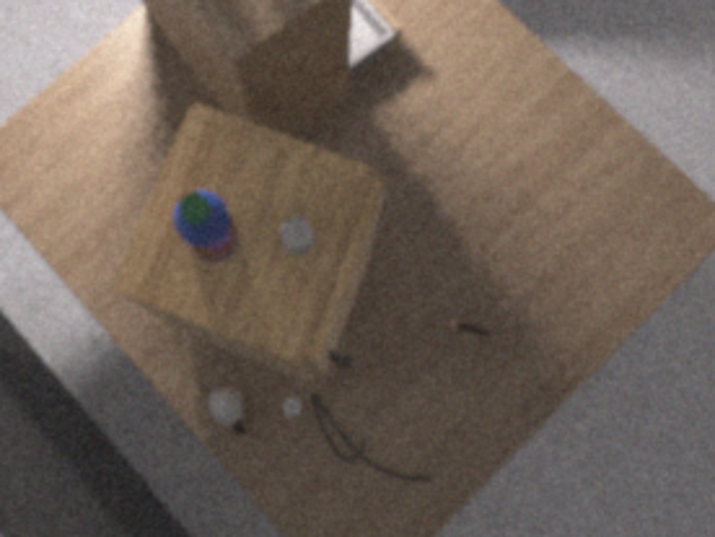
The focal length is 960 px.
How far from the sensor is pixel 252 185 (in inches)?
43.44

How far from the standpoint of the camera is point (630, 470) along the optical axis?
8.101ft

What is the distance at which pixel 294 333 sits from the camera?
1080mm

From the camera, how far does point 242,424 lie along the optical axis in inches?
64.57

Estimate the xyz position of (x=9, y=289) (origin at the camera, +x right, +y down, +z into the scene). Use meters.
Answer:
(-0.911, 0.056, 2.491)

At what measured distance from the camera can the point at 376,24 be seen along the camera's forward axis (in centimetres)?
172.7

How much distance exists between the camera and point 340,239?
1097mm

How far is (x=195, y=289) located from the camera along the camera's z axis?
1.084 meters

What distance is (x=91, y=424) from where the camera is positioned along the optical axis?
2.393m

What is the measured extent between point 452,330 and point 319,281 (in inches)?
25.16

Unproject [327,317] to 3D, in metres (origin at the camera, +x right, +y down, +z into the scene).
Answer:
(-0.034, 0.054, 1.084)

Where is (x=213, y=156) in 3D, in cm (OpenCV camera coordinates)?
(-16.8, -12.9, 110.7)

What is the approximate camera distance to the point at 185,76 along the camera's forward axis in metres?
1.762
